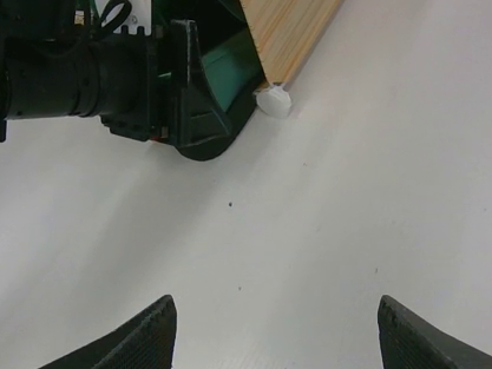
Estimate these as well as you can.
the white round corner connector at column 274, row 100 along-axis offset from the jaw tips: 33 cm
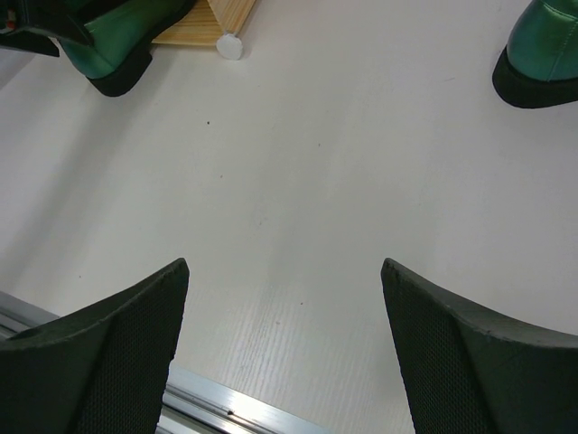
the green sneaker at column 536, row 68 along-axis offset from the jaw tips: 23 cm
